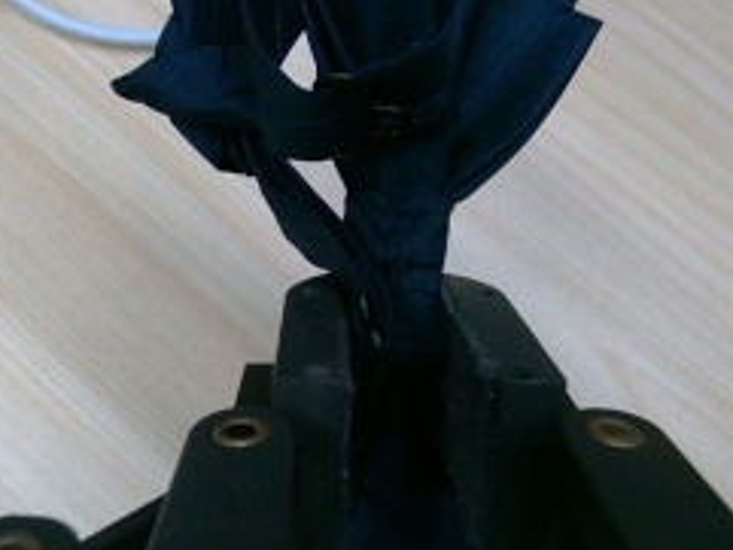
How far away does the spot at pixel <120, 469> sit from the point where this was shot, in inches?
7.4 inches
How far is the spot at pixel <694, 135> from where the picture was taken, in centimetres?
24.1 centimetres
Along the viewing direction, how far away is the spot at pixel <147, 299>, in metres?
0.204 metres
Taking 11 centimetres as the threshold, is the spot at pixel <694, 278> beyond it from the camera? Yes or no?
yes
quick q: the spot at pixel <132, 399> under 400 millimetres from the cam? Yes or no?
yes
